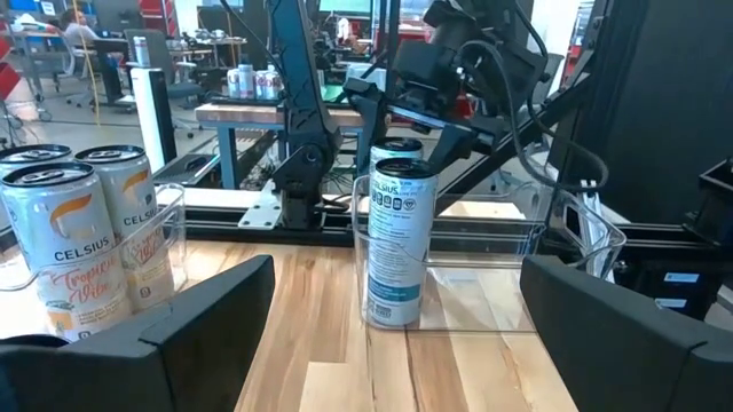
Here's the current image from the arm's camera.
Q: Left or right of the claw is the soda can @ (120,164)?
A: Left, judging by the image.
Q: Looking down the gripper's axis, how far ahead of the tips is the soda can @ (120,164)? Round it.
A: Around 0.21 metres forward.
